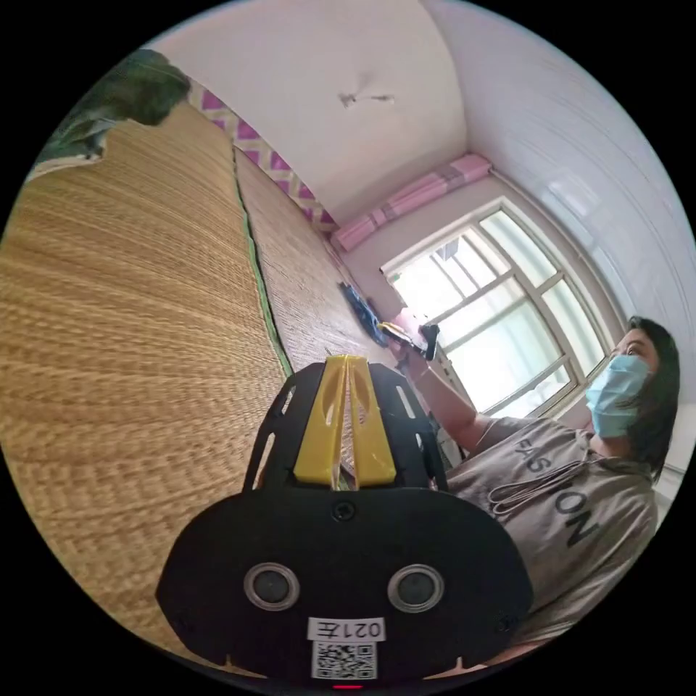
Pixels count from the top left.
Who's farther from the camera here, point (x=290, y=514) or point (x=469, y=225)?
point (x=469, y=225)
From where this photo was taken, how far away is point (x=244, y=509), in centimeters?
4.5
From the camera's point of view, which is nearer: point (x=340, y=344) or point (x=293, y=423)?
point (x=293, y=423)
